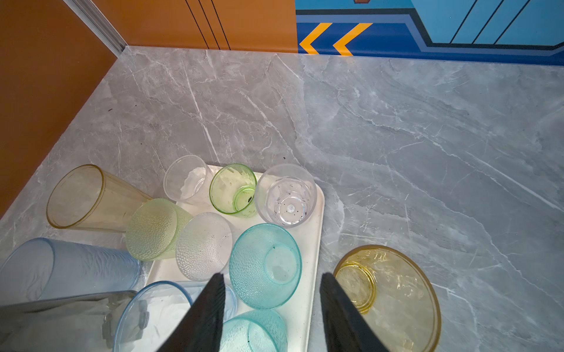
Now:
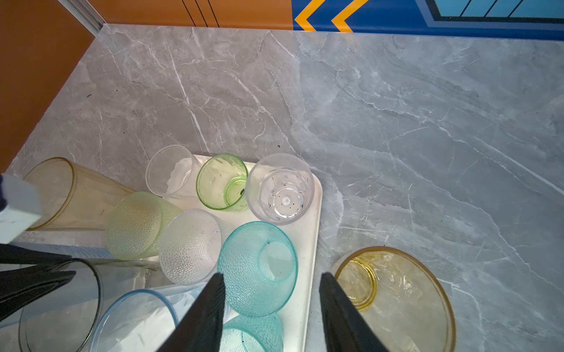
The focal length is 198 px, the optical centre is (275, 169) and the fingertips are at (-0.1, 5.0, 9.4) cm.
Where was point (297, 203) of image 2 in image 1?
[301, 211]
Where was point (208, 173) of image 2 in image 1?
[220, 181]
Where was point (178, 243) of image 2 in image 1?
[191, 244]
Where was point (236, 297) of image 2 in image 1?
[246, 292]
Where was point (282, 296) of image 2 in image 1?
[285, 294]
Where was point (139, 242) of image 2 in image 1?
[154, 246]
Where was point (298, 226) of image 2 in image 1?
[302, 232]
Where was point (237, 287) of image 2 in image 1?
[246, 285]
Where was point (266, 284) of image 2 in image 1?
[271, 286]
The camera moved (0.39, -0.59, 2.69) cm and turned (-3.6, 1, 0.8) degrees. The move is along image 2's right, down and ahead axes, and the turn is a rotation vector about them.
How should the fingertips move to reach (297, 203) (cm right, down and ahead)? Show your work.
In image 1: (301, 211)
Lens distortion: small
Without the rotation = (301, 211) rotated by (3.6, -1, -0.8) degrees = (298, 198)
Shift in y = 198 - 203 = -5 px, too small to triangulate
Depth ≈ 31.0 cm
Right of the camera ≈ 3.5 cm
Down from the camera ≈ 5.0 cm
From the fingertips = (right, down, depth) - fingertips = (3.5, 5.0, 31.0) - (-0.1, 5.0, 9.4) = (3.6, 0.0, 21.6) cm
Between the fingers? no
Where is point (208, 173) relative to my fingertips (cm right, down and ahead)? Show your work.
In image 1: (220, 181)
Lens distortion: small
Without the rotation = (220, 181) rotated by (3.6, -1, -0.8) degrees = (216, 169)
Shift in x = 216 - 208 = 8 px, too small to triangulate
Depth ≈ 28.5 cm
Right of the camera = (x - centre x) · depth / focal length = (208 - 275) · 28.5 / 198 = -9.6 cm
Down from the camera = (y - centre y) · depth / focal length = (173 - 169) · 28.5 / 198 = 0.6 cm
From the fingertips = (right, down, depth) - fingertips = (-9.6, 0.6, 28.5) - (-0.1, 5.0, 9.4) = (-9.5, -4.4, 19.1) cm
Between the fingers? no
